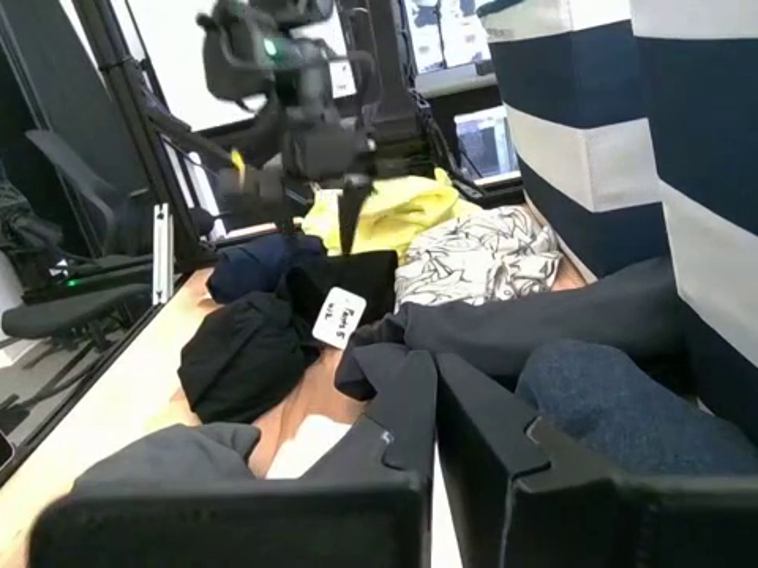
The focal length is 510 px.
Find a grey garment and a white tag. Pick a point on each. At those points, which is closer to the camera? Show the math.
Grey garment: at (185, 458), depth ~ 28.8 cm
White tag: at (343, 308), depth ~ 48.1 cm
Compare the depths: 28.8 < 48.1
Closer: grey garment
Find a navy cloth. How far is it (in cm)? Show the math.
Position in the image: (255, 262)
Edge pixels: (208, 282), (322, 246)
Apparent size = sqrt((322 - 208)**2 + (282 - 246)**2) = 120 px
Physical size ~ 14.5 cm
Distance from the camera = focal length * physical size / apparent size = 510 * 14.5 / 120 = 61.6 cm
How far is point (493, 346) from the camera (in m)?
0.316
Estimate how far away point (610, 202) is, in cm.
38.7
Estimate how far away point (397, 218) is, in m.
0.606
